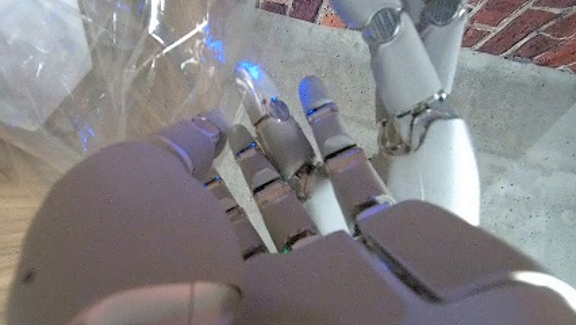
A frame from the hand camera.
Operator: How much farther from the camera is the surface at (294, 42) than the surface at (16, 256)?
Robot: 64.4 centimeters
Operator: please estimate depth for the surface at (557, 222)
Robot: 81.8 centimeters
Operator: Which object, the surface at (536, 155) or the surface at (564, 34), has more distance to the camera?
Robot: The surface at (536, 155)
Operator: Is it more than 30 centimeters from the camera to the surface at (496, 39)? Yes or no?
Robot: Yes
Operator: Where along the depth axis is the surface at (360, 65), counting from the camera?
Robot: 82.8 centimeters
